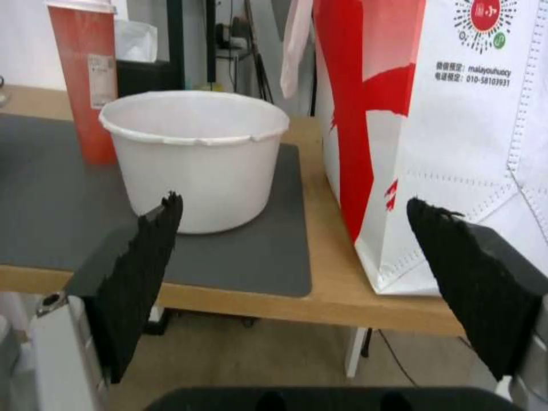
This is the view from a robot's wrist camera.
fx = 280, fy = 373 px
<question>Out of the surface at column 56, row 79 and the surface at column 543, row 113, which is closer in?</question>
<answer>The surface at column 543, row 113, by the look of it.</answer>
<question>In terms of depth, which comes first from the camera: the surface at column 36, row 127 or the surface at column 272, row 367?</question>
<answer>The surface at column 36, row 127 is nearer the lens.</answer>
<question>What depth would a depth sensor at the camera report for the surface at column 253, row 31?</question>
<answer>256.0 centimetres.</answer>
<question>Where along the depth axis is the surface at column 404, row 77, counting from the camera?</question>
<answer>It's 22.3 centimetres away.</answer>
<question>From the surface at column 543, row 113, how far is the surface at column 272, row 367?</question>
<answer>Estimated: 109.5 centimetres.</answer>
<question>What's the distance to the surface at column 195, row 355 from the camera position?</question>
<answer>Depth: 113.8 centimetres.</answer>
